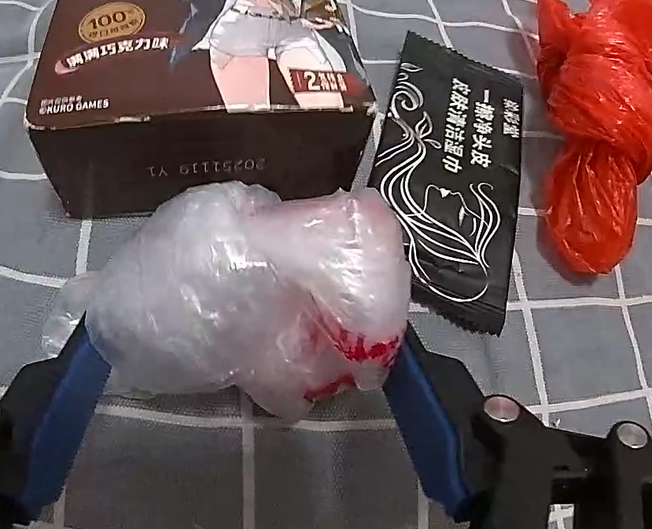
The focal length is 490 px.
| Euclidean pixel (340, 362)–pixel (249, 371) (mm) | 20 |
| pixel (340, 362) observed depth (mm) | 101 |
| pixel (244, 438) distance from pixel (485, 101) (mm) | 160 |
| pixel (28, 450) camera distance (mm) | 64 |
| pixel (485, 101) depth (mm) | 191 |
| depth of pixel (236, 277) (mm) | 93 |
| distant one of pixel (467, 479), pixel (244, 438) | pixel (244, 438) |
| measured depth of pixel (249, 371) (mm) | 102 |
